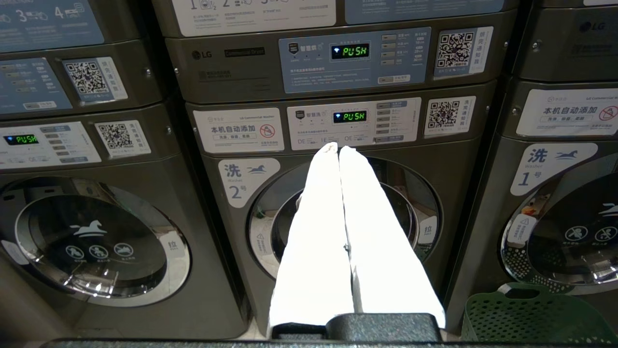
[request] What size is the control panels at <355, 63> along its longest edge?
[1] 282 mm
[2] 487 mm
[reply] 1
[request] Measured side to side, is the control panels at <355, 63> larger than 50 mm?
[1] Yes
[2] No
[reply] 1
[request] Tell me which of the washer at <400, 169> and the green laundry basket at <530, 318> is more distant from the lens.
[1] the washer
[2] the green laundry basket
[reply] 2
